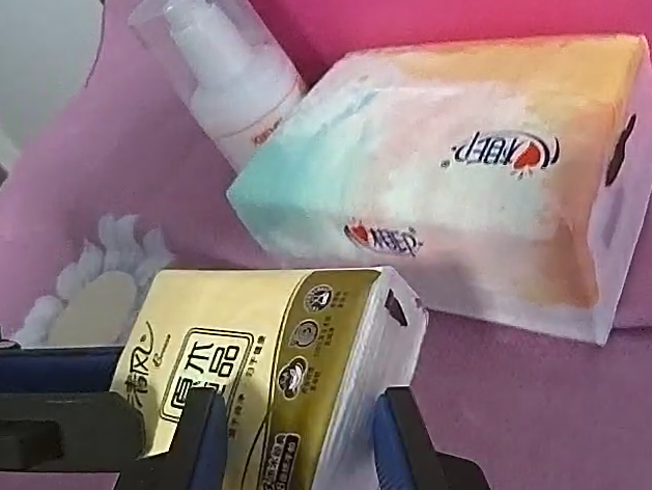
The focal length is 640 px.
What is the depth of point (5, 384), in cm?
16.0
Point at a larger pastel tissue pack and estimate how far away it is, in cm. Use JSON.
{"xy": [462, 188], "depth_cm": 16.0}
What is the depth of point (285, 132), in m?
0.221
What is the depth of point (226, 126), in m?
0.237
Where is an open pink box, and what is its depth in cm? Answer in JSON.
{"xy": [556, 1], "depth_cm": 18.0}
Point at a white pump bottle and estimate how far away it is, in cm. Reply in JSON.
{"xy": [234, 74], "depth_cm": 22.9}
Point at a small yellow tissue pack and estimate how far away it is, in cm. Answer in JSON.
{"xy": [276, 396], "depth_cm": 11.6}
